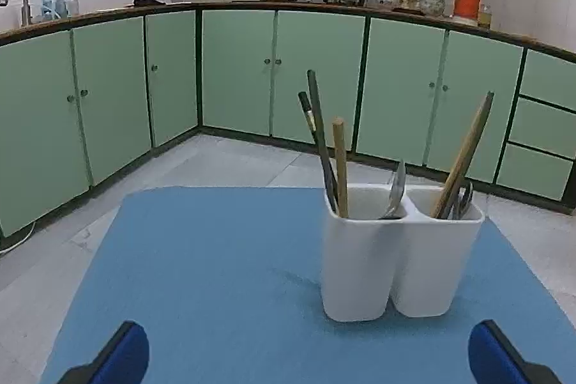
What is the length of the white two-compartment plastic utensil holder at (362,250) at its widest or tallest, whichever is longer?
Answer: 140 mm.
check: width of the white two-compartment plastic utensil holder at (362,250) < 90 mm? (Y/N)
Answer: Y.
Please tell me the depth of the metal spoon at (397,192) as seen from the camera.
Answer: 365 mm.
